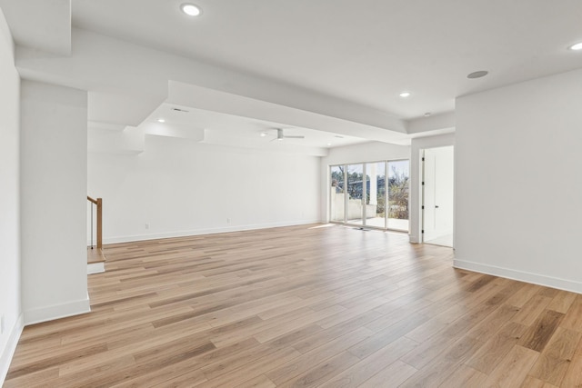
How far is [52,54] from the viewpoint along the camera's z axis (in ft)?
8.47

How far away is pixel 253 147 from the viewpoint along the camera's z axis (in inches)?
334

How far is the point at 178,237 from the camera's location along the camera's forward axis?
740cm

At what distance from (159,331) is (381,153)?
7685 millimetres

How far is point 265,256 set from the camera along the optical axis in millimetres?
5352

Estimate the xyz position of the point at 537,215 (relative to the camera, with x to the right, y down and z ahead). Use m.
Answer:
(3.35, 0.30, 3.77)

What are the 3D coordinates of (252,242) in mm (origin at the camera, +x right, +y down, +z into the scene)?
(-951, 1186, 6840)

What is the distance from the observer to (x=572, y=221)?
352 cm

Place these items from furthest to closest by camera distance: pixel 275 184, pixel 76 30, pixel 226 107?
pixel 275 184, pixel 226 107, pixel 76 30

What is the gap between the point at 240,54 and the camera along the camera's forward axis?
318cm

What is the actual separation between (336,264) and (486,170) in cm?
275

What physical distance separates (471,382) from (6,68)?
4053 mm

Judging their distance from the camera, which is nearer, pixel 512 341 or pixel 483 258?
pixel 512 341

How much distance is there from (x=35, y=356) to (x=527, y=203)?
566cm

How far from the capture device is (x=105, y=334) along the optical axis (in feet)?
8.13

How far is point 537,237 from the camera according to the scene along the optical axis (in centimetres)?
377

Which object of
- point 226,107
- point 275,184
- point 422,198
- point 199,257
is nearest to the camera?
point 226,107

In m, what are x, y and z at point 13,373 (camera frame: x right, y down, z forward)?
(-1.96, 1.26, 1.96)

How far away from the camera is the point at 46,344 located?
231 centimetres

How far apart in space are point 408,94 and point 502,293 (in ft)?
10.2

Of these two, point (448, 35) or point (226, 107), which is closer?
point (448, 35)

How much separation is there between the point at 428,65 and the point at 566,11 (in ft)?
4.10

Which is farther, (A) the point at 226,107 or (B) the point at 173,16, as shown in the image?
(A) the point at 226,107
